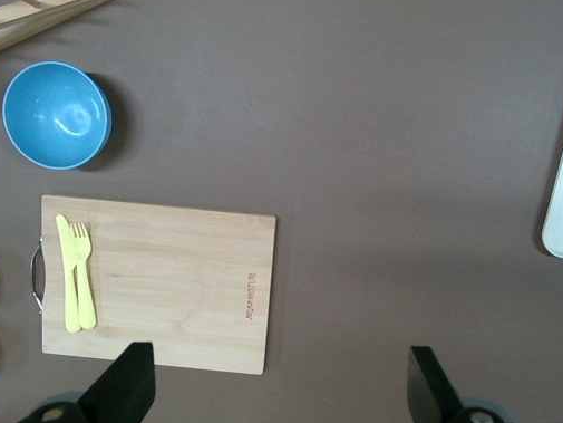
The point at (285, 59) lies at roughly 58.1 centimeters from the camera.
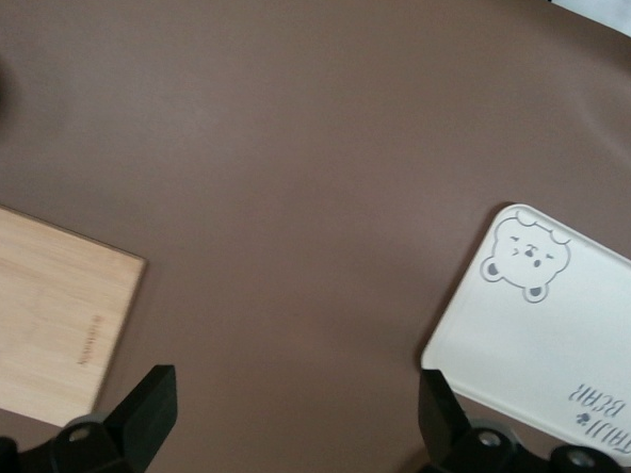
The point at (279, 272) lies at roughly 53.1 centimeters from the camera.
